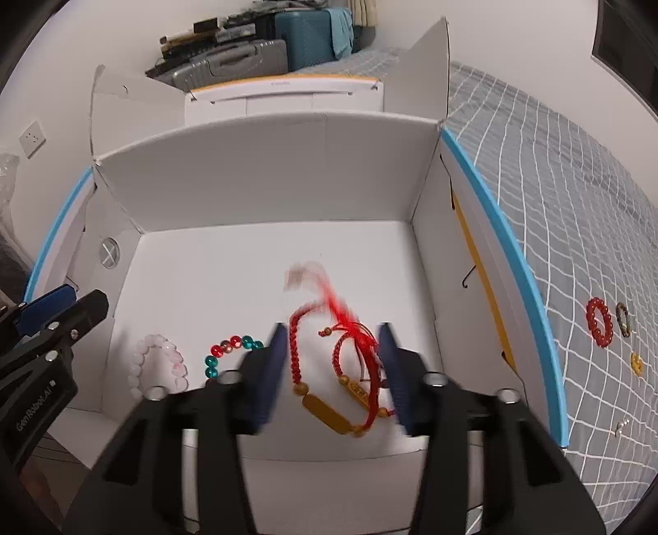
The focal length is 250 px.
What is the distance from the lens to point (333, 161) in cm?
20.1

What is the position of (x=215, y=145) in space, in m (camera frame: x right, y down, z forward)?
(-0.100, -0.102, 0.176)

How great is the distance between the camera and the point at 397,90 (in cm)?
27.7

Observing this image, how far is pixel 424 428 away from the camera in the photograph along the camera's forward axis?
2.44 inches

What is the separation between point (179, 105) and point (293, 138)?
12.43 inches

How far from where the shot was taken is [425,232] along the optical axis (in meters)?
0.225

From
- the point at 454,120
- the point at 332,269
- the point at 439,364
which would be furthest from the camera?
the point at 454,120

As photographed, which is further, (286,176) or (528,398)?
(286,176)

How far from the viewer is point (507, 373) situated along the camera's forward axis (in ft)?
0.342

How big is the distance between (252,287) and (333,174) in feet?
0.406

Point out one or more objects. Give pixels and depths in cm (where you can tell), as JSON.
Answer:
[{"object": "white box", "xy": [263, 173], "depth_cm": 20.6}, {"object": "red bead ring", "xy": [599, 322]}, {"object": "bedspread", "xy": [555, 185]}, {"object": "red cord bracelet", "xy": [329, 329]}]

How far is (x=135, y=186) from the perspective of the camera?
19.1cm

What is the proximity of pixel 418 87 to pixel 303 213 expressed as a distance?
18.7cm

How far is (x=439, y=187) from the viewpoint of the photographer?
187 millimetres

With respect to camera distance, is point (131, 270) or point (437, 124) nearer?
point (437, 124)

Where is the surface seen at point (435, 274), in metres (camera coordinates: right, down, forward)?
(0.085, 0.005, 0.207)

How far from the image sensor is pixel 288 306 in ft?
0.695

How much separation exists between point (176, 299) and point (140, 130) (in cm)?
23.2
